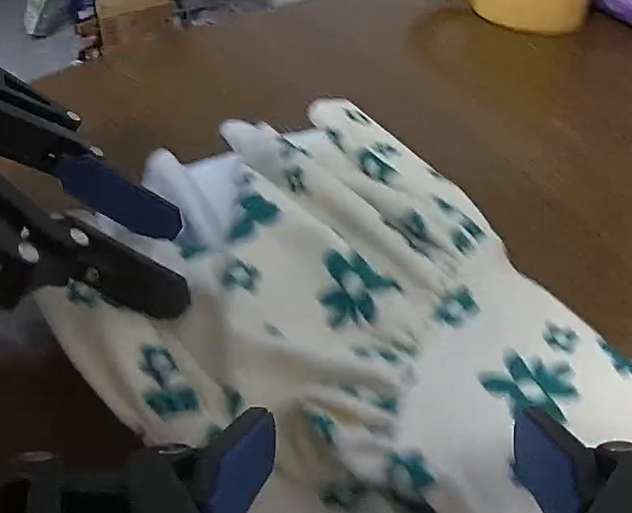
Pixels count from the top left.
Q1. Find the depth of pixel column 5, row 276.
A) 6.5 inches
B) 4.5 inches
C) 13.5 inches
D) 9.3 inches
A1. A

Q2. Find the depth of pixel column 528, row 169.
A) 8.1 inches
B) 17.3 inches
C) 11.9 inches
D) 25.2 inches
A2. C

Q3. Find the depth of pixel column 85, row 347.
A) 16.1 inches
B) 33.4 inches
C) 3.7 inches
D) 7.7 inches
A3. D

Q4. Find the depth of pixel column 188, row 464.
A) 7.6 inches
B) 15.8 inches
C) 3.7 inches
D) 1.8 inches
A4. C

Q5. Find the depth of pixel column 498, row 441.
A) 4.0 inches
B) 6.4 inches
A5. B

